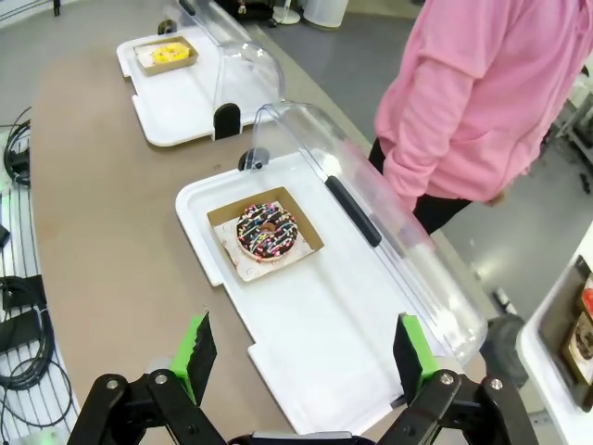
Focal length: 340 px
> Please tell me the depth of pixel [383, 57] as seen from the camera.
Maybe 2.915 m.
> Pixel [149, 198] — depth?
It's about 0.533 m away.
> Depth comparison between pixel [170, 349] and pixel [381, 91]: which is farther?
Pixel [381, 91] is further.
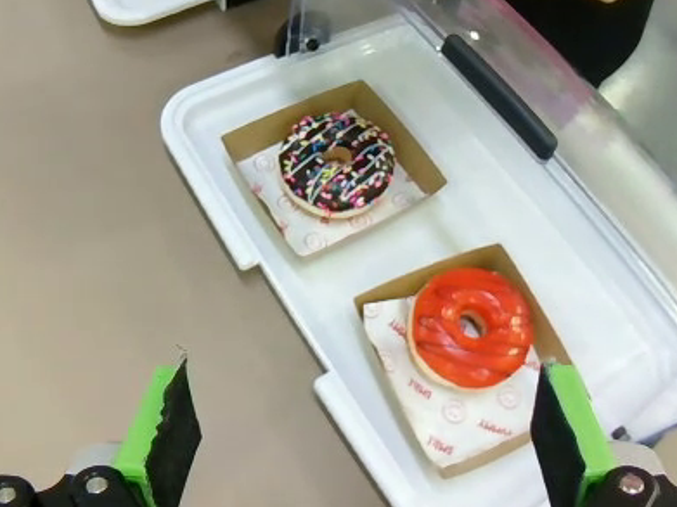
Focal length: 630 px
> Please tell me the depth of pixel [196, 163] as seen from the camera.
Maybe 0.492 m.
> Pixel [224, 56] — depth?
It's about 0.585 m away.
